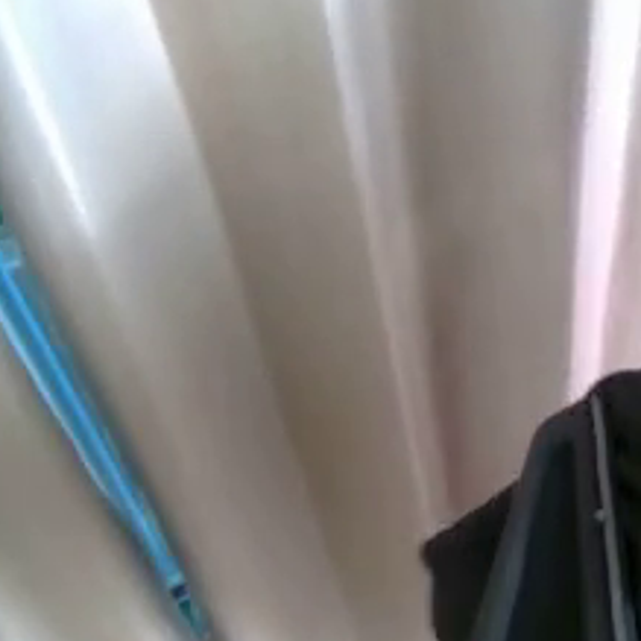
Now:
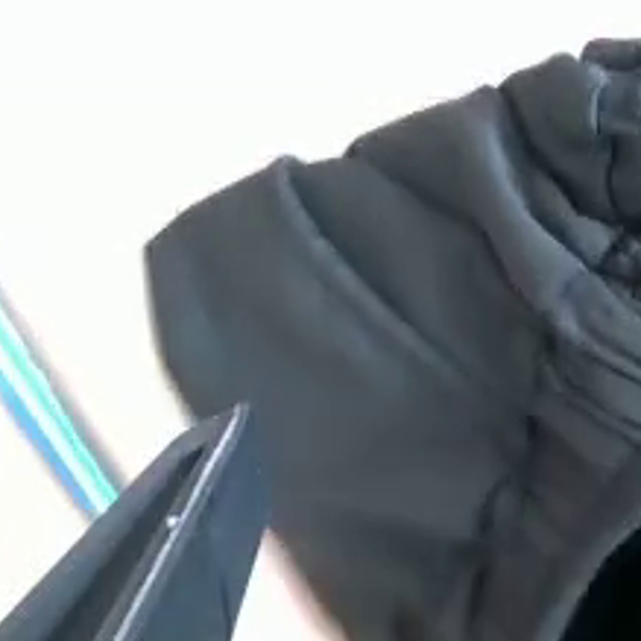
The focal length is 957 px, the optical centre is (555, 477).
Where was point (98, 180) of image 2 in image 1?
[117, 89]
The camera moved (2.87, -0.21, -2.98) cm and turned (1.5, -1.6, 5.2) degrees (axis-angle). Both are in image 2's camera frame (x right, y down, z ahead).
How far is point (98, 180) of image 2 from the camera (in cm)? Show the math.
In image 1: (117, 89)
Lens distortion: small
Without the rotation = (117, 89) rotated by (-1.5, 1.6, -5.2) degrees = (122, 162)
Shift in x = 122 - 98 = 24 px
Pixels from centre = 122 - 555 = -433 px
Depth = (focal length × move right - pixels from centre × move ahead) / shift = (957 × 2.87 - (-433) × (-2.98)) / 24 = (2746.59 - 1290.34) / 24 = 1456.25 / 24 = 60.7 cm
